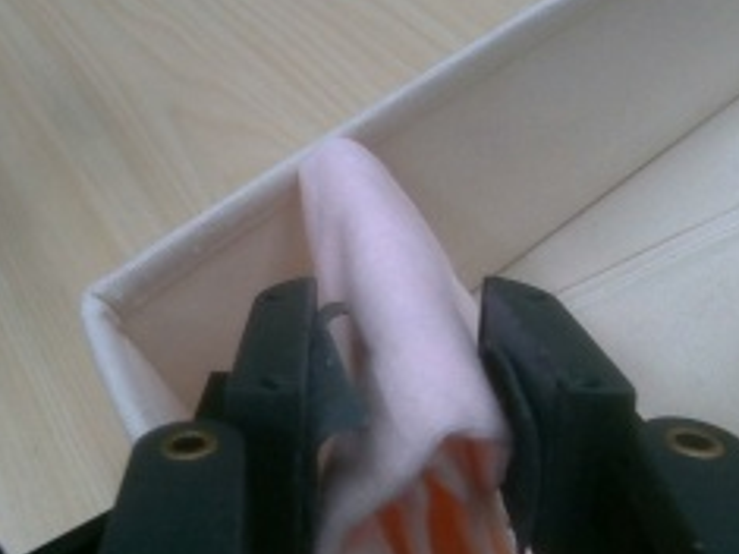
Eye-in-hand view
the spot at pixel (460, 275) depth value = 8.7 inches
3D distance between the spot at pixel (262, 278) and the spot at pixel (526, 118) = 3.4 inches
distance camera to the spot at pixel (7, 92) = 13.2 inches
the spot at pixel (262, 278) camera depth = 5.9 inches
